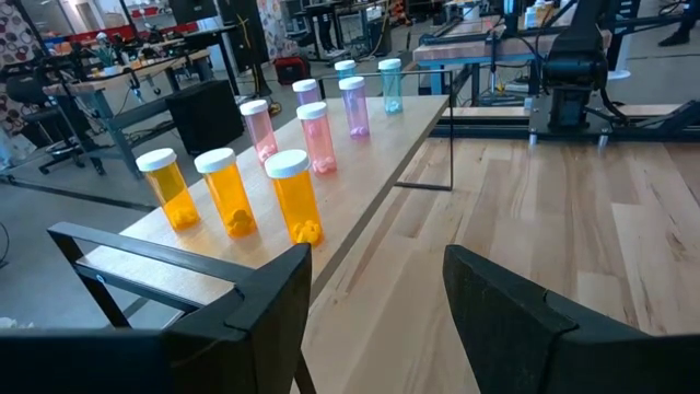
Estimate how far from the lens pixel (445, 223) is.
19.1 inches.

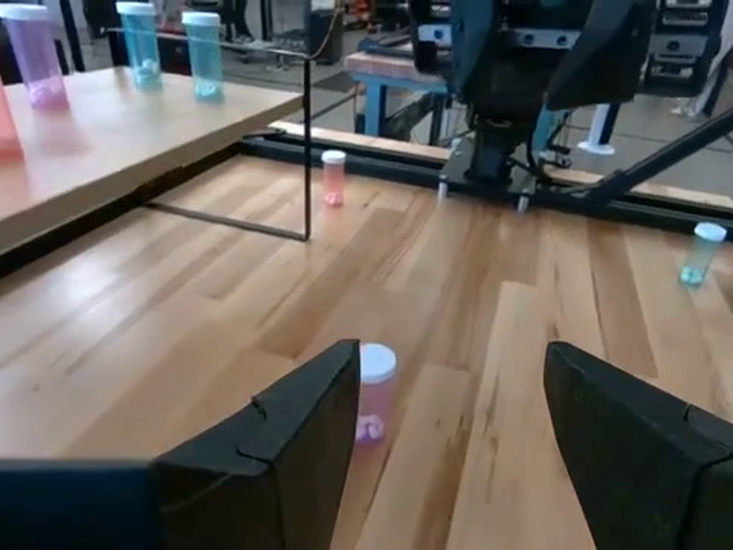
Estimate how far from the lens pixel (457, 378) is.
14.1 inches.

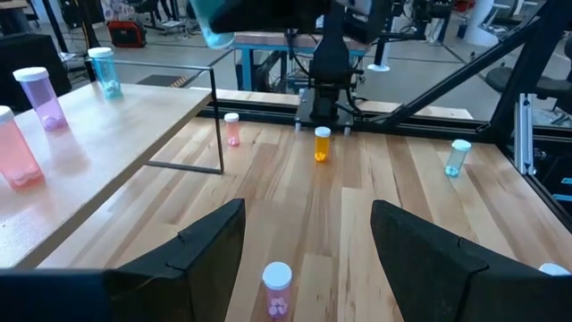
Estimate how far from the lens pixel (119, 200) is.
17.4 inches.

